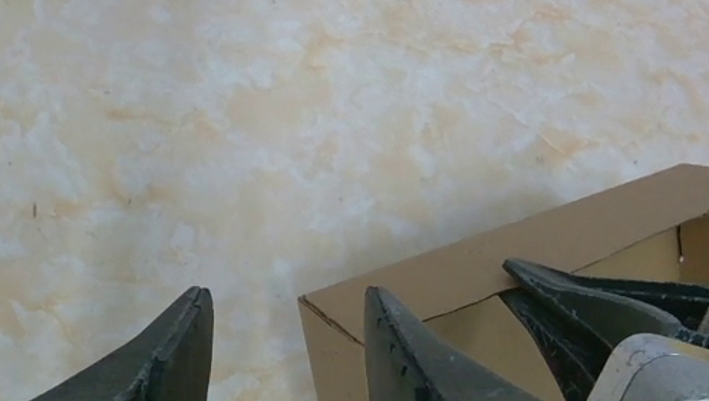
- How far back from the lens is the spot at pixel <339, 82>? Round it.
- Around 45 cm
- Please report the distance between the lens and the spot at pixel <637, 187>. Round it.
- Around 35 cm
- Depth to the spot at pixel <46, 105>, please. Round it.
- Around 38 cm
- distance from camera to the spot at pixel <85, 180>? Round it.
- Around 37 cm
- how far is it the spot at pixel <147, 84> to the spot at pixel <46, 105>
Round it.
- Around 7 cm
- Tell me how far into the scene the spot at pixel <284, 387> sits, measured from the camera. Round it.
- Around 36 cm
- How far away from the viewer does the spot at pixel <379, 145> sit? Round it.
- Around 45 cm
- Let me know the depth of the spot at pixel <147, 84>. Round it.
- Around 40 cm
